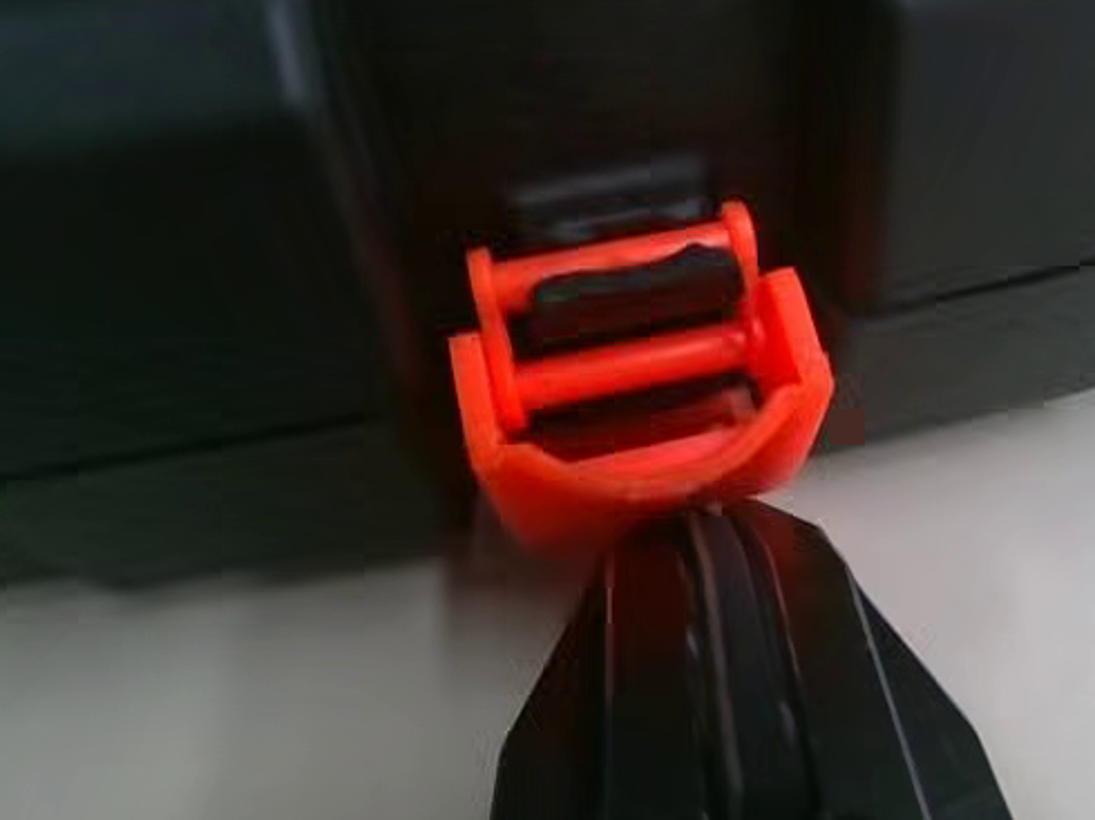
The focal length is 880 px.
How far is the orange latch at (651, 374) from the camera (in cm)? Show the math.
Physical size ≈ 3.0 cm
Edges: (462, 409), (818, 344)
Size in pixels = sqrt((818 - 462)^2 + (409 - 344)^2) = 362 px
Distance from the camera = focal length * physical size / size in pixels = 880 * 3.0 / 362 = 7.3 cm
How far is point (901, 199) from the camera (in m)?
0.074
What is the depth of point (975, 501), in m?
0.107
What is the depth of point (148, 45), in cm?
5.6
